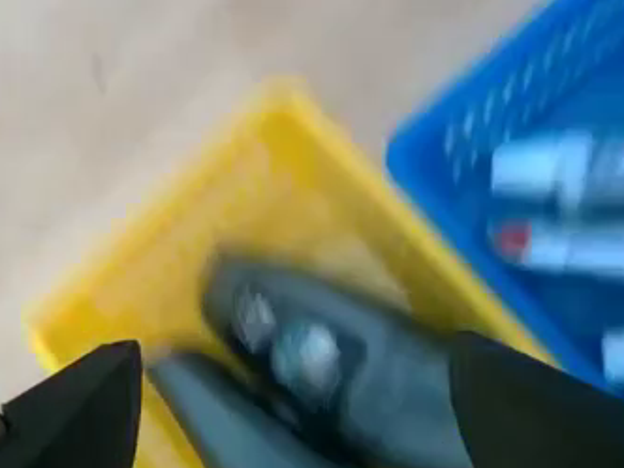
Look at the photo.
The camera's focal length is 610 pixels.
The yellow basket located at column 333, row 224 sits 110 millimeters from the gripper's fingertips.
